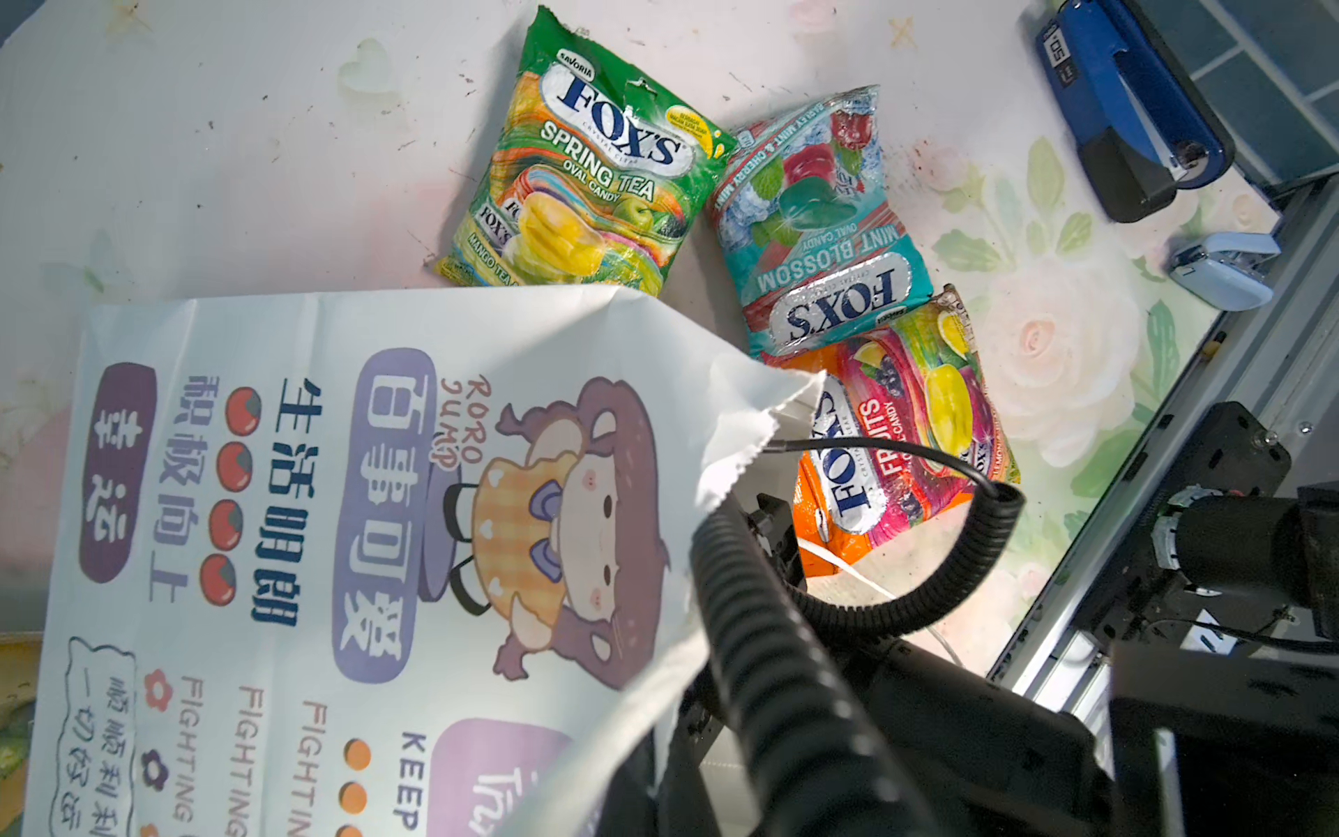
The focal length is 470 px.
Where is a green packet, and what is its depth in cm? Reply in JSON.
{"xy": [607, 164], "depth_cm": 26.8}
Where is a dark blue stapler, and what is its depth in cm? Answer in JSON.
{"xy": [1155, 144], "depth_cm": 31.6}
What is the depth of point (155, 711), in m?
0.140
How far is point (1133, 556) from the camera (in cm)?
33.6
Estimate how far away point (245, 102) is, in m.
0.275
